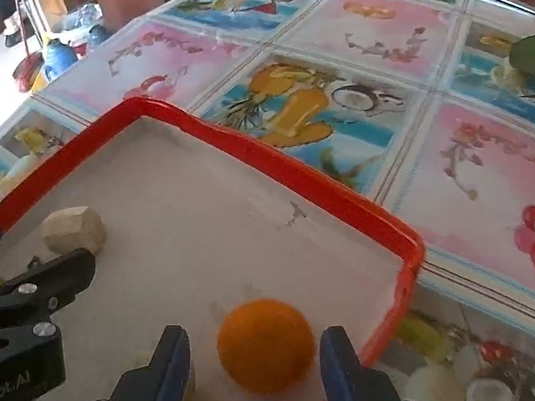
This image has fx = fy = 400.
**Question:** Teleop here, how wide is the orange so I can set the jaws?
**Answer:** around 0.035 m

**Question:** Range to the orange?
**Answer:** around 0.136 m

